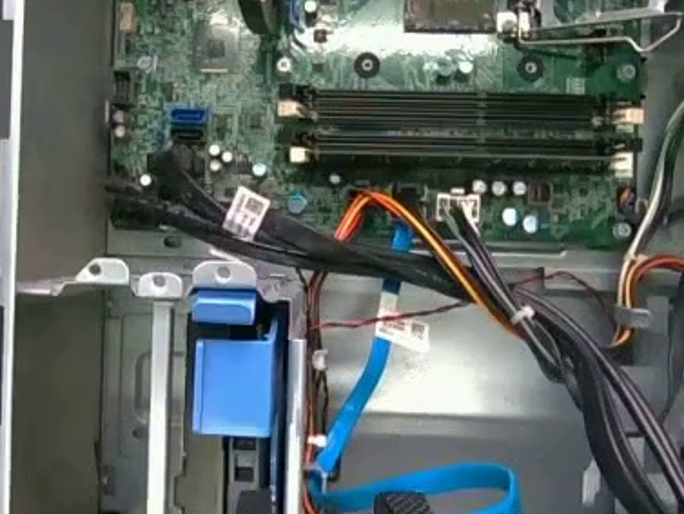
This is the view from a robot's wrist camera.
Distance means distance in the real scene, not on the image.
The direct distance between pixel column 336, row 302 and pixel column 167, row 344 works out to 6 in.
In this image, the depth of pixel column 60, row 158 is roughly 10 in.
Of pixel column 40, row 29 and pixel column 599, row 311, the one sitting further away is pixel column 599, row 311.
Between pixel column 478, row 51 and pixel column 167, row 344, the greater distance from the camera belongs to pixel column 478, row 51.
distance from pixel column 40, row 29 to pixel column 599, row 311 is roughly 10 in
